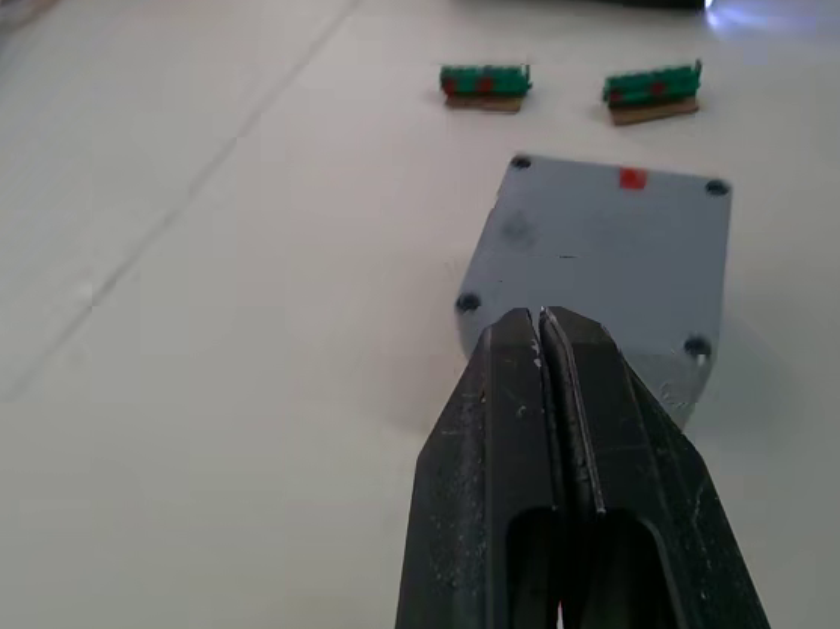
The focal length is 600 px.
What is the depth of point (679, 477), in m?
0.062
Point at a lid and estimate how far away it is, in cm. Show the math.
Pixel: (614, 243)
Opposite edges: (483, 230), (722, 310)
Span in the image = sqrt((722 - 483)^2 + (310 - 230)^2) = 252 px
True span ≈ 7.4 cm
Depth = focal length * true span / span in the image = 600 * 7.4 / 252 = 17.6 cm
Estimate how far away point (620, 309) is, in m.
0.166
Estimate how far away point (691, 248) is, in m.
0.176
